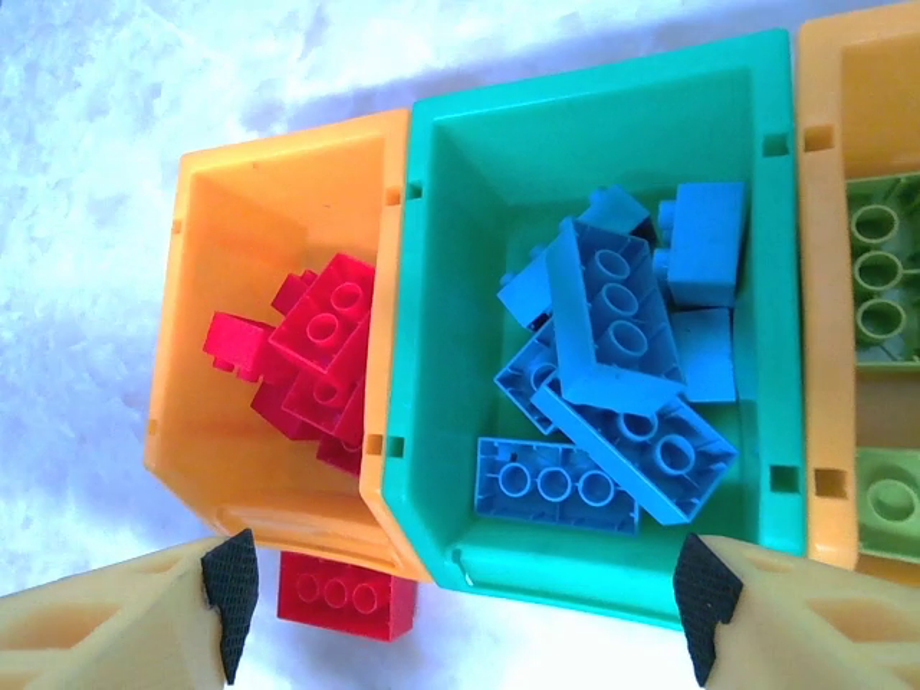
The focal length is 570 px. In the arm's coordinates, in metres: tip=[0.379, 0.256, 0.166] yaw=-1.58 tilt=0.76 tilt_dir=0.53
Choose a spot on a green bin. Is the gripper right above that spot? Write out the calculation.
Green bin: at (431, 288)
Going straight down, the gripper lands at: (615, 502)
Gap right in the image ≈ -0.050 m
Gap up in the image ≈ 0.076 m
Image right, in the arm's axes = (cos(yaw), sin(yaw)) = (cos(-1.58), sin(-1.58)) = (-0.009, -1.000)
Image up, in the arm's axes = (-sin(yaw), cos(yaw)) = (1.000, -0.009)
Move = gap right * image right + gap up * image up = -0.050 * (-0.009, -1.000) + 0.076 * (1.000, -0.009) = (0.076, 0.049) m
Target = tip + move = (0.379, 0.256) + (0.076, 0.049) = (0.455, 0.305) m
Distance to move = sqrt(0.076^2 + 0.049^2) = 0.090 m
Lined up (within 0.02 m)? 0.090 >= 0.02, so no
